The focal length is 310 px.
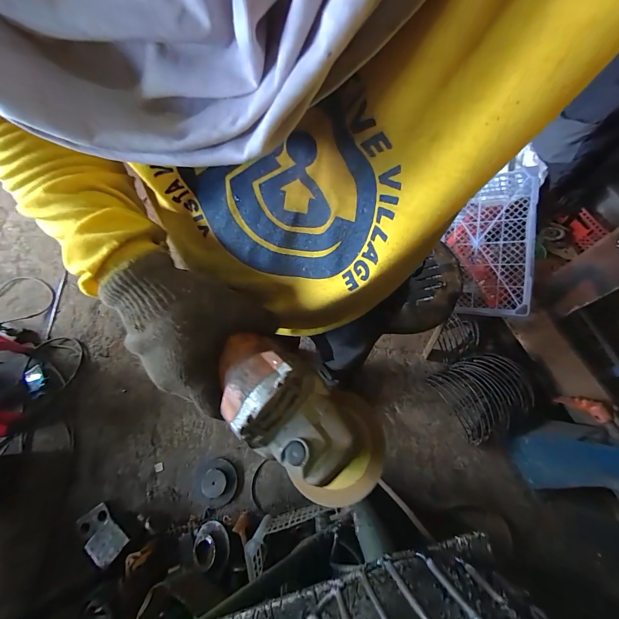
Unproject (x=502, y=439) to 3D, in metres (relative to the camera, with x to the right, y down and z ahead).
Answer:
(0.639, 0.431, 1.026)

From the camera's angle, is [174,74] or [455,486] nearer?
[174,74]

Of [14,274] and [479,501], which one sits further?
[14,274]

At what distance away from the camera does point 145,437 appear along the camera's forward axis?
43.17 inches

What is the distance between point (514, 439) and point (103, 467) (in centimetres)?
138.2

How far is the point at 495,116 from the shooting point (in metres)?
0.115

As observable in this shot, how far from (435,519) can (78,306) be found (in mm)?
1588

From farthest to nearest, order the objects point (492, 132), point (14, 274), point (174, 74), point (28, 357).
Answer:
point (14, 274) > point (28, 357) > point (174, 74) > point (492, 132)

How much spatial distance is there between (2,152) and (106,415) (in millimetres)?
1120

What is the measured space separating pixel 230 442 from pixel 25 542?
2.453ft

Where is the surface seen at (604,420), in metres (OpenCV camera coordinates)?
(0.726, 0.272, 0.762)

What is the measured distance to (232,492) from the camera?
1030 mm

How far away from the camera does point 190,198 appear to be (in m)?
0.246

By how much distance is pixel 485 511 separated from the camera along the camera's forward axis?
99.0 centimetres

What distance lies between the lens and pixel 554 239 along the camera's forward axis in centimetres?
115.2

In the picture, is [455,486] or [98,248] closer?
[98,248]

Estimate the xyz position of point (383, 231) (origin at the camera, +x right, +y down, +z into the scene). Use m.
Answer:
(0.044, -0.046, 0.185)

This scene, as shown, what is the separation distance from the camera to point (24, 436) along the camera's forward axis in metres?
1.096

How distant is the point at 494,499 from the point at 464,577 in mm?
999

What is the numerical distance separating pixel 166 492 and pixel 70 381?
563mm

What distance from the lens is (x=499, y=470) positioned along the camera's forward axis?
1052 millimetres

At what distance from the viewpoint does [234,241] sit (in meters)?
0.250

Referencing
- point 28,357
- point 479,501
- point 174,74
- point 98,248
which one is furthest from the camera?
point 28,357
